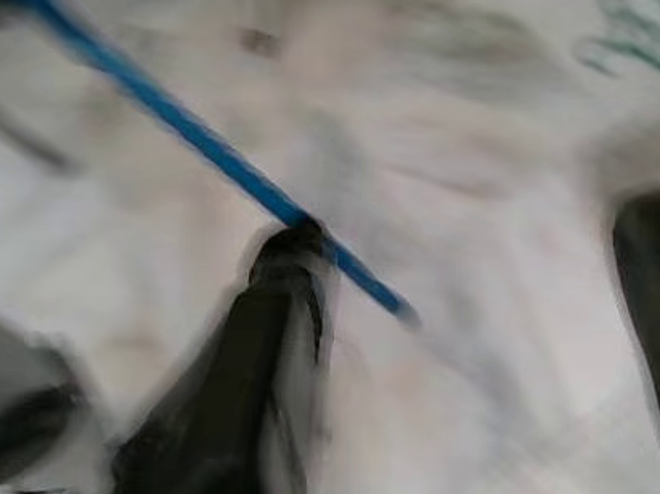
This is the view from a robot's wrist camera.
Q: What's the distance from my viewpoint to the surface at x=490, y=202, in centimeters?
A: About 85.9 cm.
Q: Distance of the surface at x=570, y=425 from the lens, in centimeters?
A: About 71.6 cm.
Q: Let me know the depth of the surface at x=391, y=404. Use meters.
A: About 0.768 m.
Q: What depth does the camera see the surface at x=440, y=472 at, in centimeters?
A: About 72.3 cm.
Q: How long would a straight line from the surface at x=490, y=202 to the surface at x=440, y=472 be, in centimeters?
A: About 35.5 cm.
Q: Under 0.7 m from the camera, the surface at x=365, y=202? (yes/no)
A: No.
